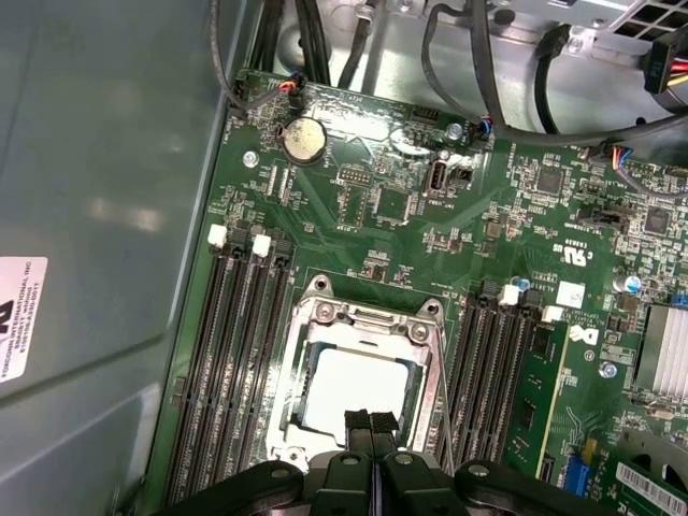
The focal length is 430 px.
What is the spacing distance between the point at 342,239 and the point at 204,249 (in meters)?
0.067

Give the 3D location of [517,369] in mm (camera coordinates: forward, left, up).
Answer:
(204, -84, -51)

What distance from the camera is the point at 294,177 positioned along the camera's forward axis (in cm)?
20.8

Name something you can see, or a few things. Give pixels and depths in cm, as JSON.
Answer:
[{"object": "grey steel case wall", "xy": [109, 161], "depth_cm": 12.2}, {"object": "cpu cover", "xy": [303, 367], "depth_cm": 20.2}, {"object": "green circuit board", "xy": [355, 230], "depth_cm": 20.8}]

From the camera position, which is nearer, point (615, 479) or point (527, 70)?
point (615, 479)

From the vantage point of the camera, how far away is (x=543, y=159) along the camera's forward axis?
21.1 cm

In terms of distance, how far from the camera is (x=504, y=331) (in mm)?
205

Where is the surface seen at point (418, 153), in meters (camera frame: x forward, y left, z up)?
(0.209, -0.037, 0.054)

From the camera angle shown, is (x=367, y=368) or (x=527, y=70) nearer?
(x=367, y=368)

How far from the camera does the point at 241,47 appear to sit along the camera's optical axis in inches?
8.18

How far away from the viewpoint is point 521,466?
18.7cm

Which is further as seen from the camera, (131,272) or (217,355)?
(217,355)

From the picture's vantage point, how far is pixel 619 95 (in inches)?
8.89

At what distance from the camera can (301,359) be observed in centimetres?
20.2

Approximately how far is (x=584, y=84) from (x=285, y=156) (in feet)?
0.538

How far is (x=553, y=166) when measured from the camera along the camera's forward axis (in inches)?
8.31

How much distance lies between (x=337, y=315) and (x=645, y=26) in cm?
20.9

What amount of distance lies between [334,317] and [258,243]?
50 millimetres
